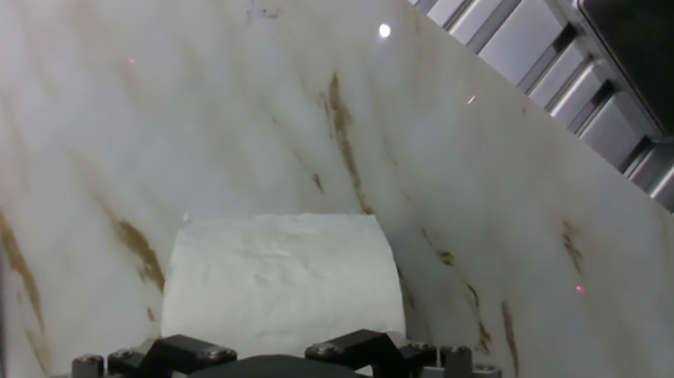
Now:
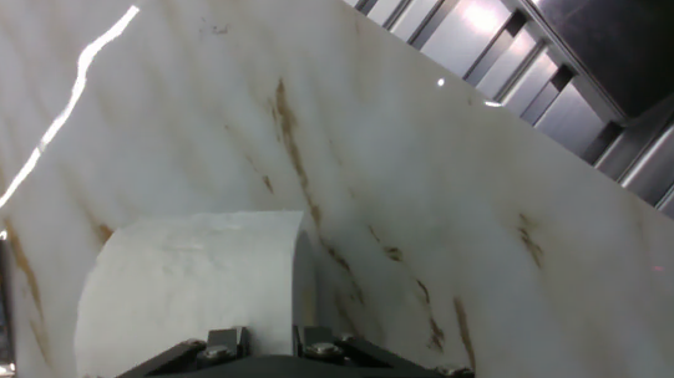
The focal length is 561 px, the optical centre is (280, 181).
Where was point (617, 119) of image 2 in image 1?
[652, 135]
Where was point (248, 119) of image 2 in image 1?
[298, 113]
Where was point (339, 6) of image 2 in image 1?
[400, 3]
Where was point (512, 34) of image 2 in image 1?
[558, 47]
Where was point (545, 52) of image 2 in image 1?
[591, 67]
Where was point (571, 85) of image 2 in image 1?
[612, 100]
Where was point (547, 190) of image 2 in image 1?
[589, 200]
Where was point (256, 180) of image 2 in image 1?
[304, 179]
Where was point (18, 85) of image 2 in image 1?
[18, 54]
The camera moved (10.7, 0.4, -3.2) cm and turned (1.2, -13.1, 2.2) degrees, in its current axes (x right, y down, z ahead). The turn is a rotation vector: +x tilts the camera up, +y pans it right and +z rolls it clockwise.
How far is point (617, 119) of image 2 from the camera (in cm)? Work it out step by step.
In image 1: (652, 135)
Lens distortion: small
With the camera's turn undone = (652, 135) rotated by (-1.2, 13.1, -2.2) degrees = (871, 118)
Shift in x = 871 − 617 = 254 px
Pixels from centre = 871 − 280 = 591 px
Depth = (focal length × move right − pixels from centre × move ahead) / shift = (561 × 10.7 − 591 × (-3.2)) / 254 = (6002.7 − (-1891.2)) / 254 = 7893.9 / 254 = 31.1 cm
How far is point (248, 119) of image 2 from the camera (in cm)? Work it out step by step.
In image 1: (298, 113)
Lens distortion: small
With the camera's turn undone = (298, 113) rotated by (-1.2, 13.1, -2.2) degrees = (427, 120)
Shift in x = 427 − 248 = 179 px
Pixels from centre = 427 − 280 = 147 px
Depth = (focal length × move right − pixels from centre × move ahead) / shift = (561 × 10.7 − 147 × (-3.2)) / 179 = (6002.7 − (-470.4)) / 179 = 6473.1 / 179 = 36.2 cm
